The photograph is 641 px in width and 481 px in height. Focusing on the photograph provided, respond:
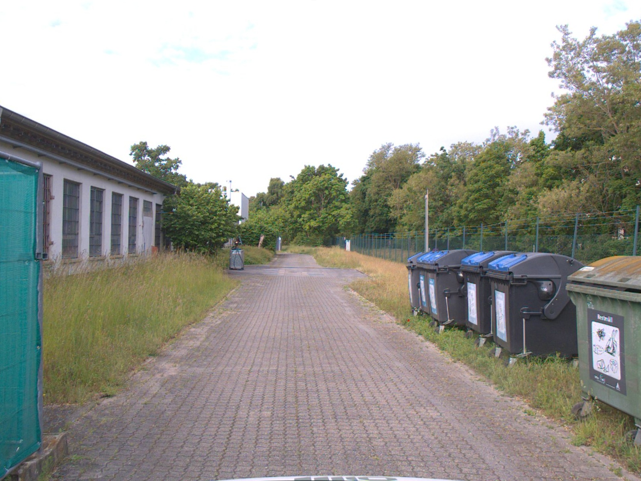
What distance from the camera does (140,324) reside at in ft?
35.1

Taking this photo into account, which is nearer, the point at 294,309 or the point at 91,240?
the point at 294,309

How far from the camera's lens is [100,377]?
6806 mm

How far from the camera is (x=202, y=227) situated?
101 ft

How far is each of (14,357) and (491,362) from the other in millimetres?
6126

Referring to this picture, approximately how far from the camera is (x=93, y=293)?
9697mm

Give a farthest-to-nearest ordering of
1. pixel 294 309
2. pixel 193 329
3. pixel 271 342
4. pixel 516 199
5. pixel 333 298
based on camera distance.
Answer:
1. pixel 516 199
2. pixel 333 298
3. pixel 294 309
4. pixel 193 329
5. pixel 271 342

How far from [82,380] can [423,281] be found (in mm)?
7961

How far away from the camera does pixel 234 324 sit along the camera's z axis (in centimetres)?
1293

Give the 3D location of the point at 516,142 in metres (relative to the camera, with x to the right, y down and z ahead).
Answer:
(20.04, -9.54, 66.41)

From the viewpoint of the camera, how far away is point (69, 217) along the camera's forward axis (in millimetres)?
19147

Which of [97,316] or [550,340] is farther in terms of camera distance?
[97,316]

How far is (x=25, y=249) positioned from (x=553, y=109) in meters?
39.5

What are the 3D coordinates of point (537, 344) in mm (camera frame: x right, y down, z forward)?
(2640, 1205, 7941)

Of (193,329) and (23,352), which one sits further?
(193,329)

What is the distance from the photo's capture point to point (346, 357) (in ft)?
30.4

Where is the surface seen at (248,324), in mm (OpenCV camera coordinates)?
(-1459, 1611, 13039)

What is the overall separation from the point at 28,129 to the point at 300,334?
8.35m

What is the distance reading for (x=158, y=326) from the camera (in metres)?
10.5

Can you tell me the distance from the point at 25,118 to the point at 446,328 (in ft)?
32.7

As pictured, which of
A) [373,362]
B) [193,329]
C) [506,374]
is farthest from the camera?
[193,329]

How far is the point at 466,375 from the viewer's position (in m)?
8.26

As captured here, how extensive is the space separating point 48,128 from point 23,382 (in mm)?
12740
